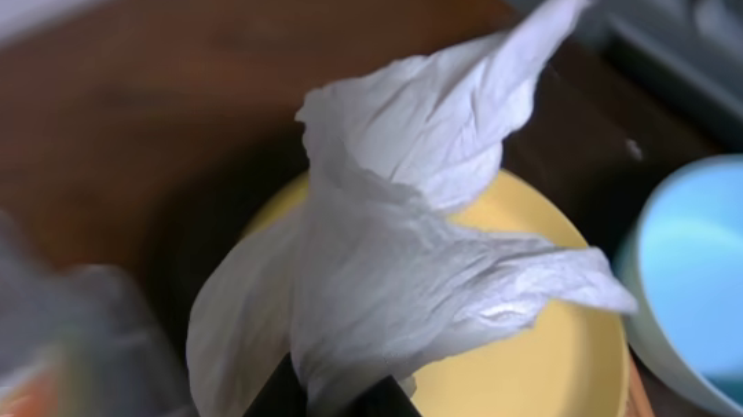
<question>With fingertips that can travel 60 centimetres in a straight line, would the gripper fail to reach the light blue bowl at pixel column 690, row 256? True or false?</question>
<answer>False</answer>
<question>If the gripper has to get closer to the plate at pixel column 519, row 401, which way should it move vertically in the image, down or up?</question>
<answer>down</answer>
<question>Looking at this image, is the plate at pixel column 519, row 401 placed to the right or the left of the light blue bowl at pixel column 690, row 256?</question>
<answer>left</answer>
